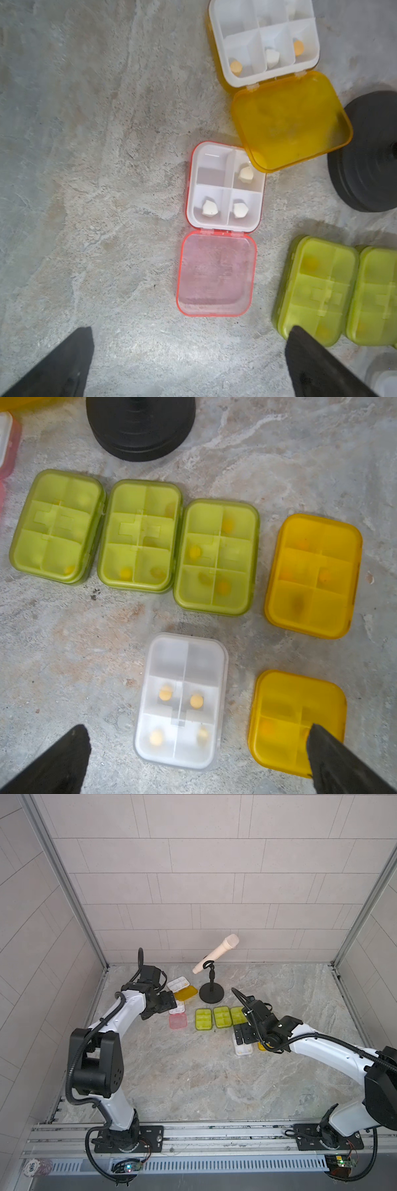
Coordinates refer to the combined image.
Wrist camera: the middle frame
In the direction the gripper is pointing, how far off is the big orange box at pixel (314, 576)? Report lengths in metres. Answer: 0.123 m
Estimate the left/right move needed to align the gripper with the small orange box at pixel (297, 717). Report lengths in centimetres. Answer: right by 8.2 cm
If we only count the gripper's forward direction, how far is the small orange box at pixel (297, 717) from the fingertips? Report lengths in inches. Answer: 2.4 in
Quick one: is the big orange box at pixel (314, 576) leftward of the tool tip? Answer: no
